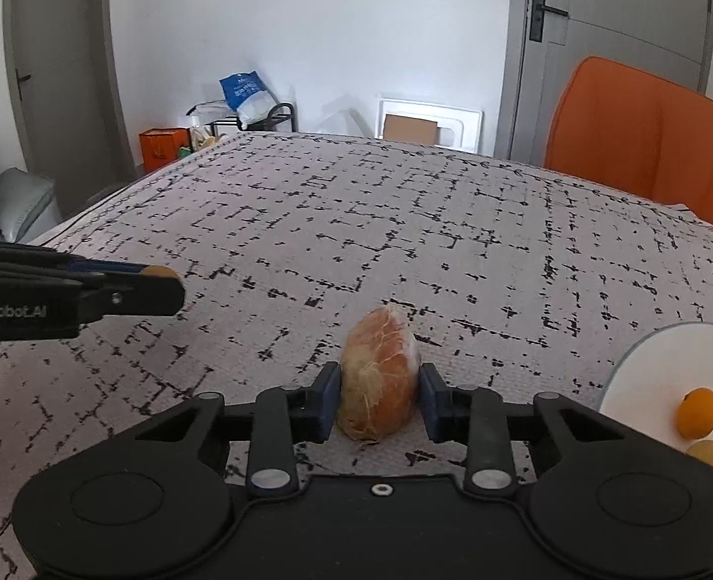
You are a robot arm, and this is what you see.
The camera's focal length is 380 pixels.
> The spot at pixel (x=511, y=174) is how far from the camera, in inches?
about 14.3 inches
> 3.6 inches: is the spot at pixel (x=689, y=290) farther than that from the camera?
yes
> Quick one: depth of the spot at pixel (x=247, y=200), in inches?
about 12.5 inches
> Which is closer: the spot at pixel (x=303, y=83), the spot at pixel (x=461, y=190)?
the spot at pixel (x=461, y=190)
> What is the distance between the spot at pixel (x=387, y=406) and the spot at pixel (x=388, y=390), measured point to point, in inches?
about 0.2 inches
